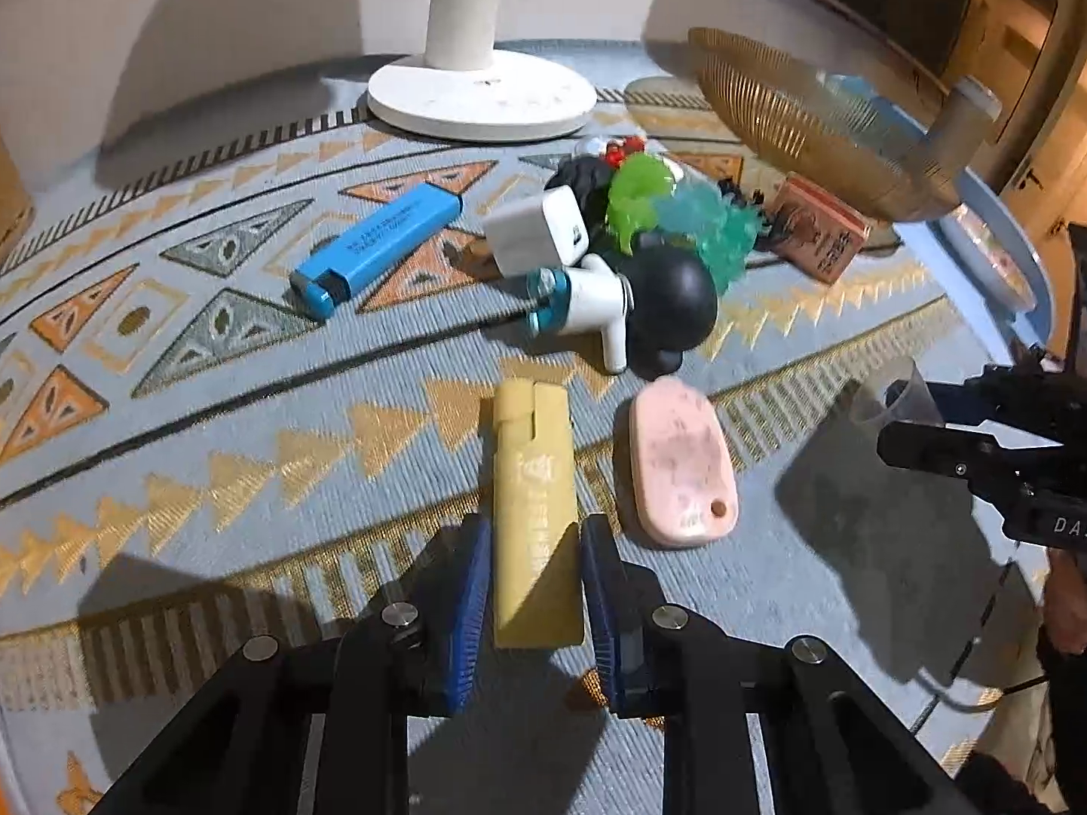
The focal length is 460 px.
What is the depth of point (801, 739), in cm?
4.9
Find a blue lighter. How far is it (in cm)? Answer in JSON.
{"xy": [384, 237], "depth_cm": 16.6}
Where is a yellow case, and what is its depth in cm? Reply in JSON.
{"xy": [539, 608], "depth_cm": 11.0}
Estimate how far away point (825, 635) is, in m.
0.123
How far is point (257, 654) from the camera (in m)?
0.063
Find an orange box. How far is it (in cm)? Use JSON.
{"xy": [820, 231], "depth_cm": 20.3}
